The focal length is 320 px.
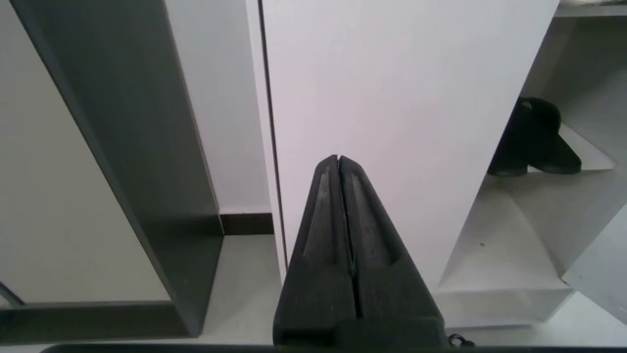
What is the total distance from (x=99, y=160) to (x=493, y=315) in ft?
2.16

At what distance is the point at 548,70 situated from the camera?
0.54 m

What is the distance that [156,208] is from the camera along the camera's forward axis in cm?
44.1

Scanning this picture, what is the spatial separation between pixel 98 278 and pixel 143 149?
0.680 ft

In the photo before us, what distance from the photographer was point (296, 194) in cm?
37.1

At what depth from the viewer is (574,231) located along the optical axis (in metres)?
0.49

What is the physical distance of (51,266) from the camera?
1.456 feet

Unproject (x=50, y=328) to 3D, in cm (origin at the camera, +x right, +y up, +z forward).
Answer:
(-45.9, -26.4, 58.1)

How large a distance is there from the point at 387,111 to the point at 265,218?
49.5 centimetres

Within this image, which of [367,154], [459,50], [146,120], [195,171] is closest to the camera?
[459,50]

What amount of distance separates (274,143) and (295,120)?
0.112ft

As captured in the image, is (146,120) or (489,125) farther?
(146,120)

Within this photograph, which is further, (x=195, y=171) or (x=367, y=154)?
(x=195, y=171)

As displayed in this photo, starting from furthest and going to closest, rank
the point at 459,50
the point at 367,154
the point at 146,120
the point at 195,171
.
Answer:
1. the point at 195,171
2. the point at 146,120
3. the point at 367,154
4. the point at 459,50

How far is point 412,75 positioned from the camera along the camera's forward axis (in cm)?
28.7

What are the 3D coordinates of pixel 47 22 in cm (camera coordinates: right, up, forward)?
(-21.2, 12.8, 26.6)

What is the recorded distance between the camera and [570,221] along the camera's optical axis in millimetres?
503

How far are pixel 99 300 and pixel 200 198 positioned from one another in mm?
220

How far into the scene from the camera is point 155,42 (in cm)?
44.1

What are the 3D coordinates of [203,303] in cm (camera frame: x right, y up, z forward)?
(-20.0, -23.1, 61.3)

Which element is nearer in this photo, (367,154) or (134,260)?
(367,154)

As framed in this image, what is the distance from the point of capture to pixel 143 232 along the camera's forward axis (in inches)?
15.97

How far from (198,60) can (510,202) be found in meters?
0.63
